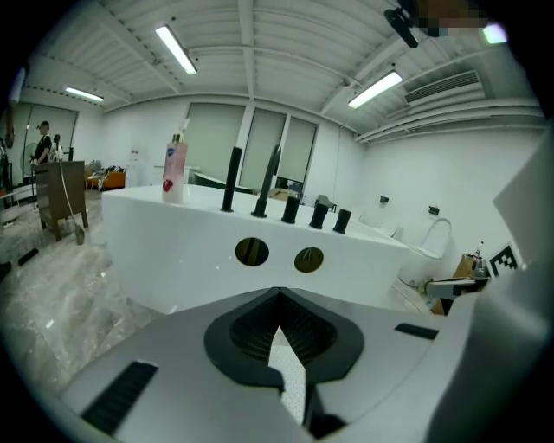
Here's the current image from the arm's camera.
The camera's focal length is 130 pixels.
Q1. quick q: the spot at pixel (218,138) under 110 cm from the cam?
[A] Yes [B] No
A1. B

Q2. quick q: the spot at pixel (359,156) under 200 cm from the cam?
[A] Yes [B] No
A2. B

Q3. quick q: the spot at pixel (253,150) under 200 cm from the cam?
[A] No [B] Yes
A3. A

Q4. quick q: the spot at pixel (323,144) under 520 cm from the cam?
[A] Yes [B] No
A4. A

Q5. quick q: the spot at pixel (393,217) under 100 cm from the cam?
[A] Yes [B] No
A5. B

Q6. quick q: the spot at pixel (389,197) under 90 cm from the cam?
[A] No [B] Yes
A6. A

